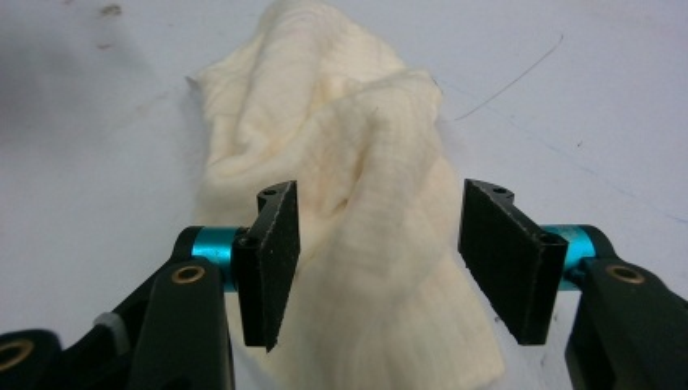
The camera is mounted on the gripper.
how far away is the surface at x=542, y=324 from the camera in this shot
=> 7.3 cm
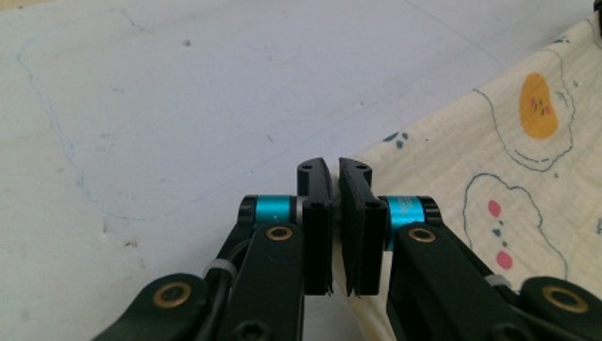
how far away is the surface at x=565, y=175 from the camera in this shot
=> 18.0 cm
